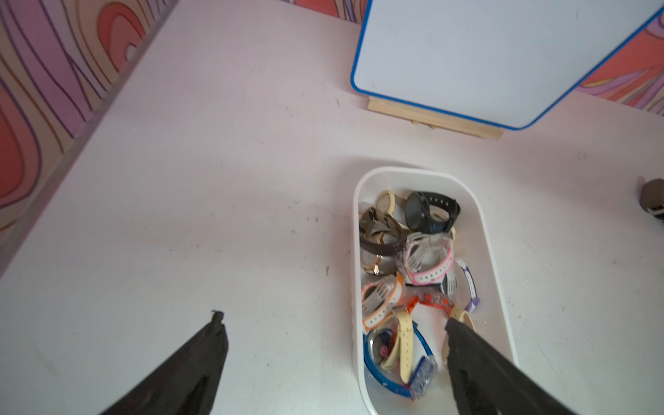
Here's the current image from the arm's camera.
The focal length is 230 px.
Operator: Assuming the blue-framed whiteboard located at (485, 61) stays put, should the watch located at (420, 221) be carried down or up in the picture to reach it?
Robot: Up
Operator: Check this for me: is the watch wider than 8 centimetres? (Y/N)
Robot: N
